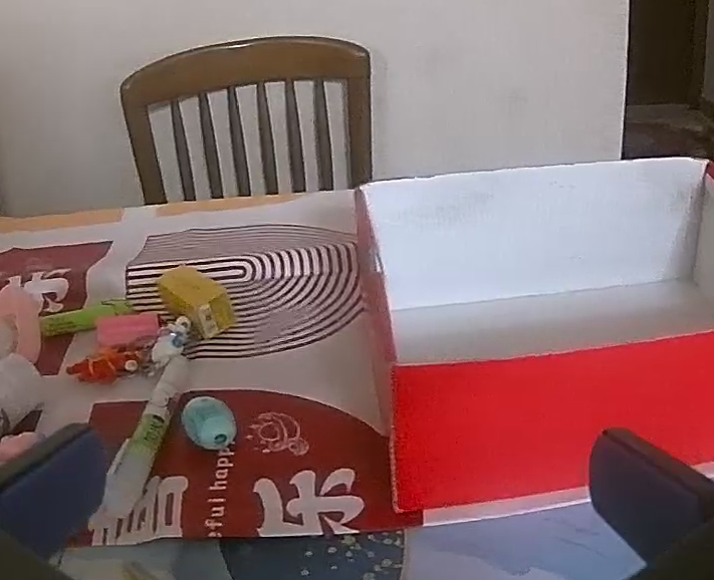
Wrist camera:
1. Pixel (374, 554) is how far from the camera?
A) 70 cm
B) 231 cm
C) 39 cm
D) 127 cm
C
2. camera-to-pixel (245, 168) minus camera-to-pixel (603, 195)?
A) 37 cm
B) 57 cm
C) 87 cm
C
3. pixel (133, 432) further than 100 cm from cam
A) No
B) Yes
A
